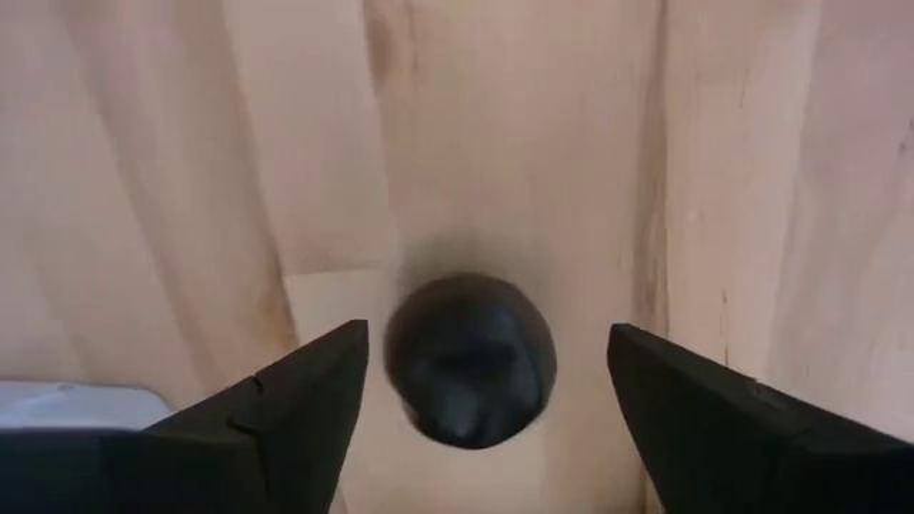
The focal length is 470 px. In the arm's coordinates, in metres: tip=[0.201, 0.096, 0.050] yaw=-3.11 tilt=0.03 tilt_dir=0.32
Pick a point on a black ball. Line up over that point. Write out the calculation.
Black ball: at (469, 359)
Spot straight below the gripper: (488, 250)
Gap right in the image: about -0.007 m
Gap up in the image: about -0.020 m
Image right, in the arm's axes = (cos(yaw), sin(yaw)) = (cos(-3.11), sin(-3.11)) = (-1.000, -0.032)
Image up, in the arm's axes = (-sin(yaw), cos(yaw)) = (0.032, -1.000)
Move = gap right * image right + gap up * image up = -0.007 * (-1.000, -0.032) + (-0.020) * (0.032, -1.000) = (0.006, 0.020) m
Goal = tip + move = (0.201, 0.096) + (0.006, 0.020) = (0.207, 0.116) m
Length of the move = sqrt(0.006^2 + 0.020^2) = 0.021 m
Lined up before the move (within 0.02 m)? 0.021 >= 0.02, so no
